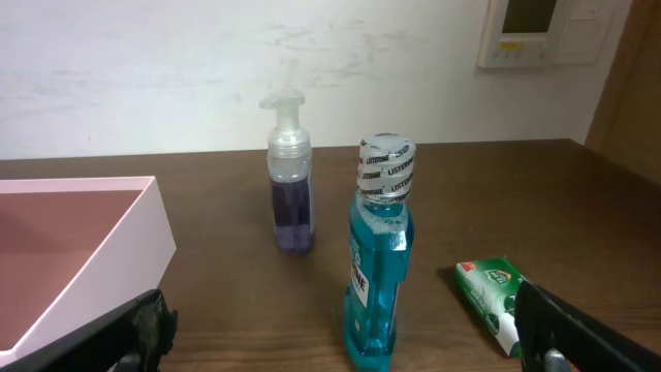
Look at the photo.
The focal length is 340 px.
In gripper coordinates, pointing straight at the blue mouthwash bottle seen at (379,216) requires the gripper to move down.
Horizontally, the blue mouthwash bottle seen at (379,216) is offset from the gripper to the right.
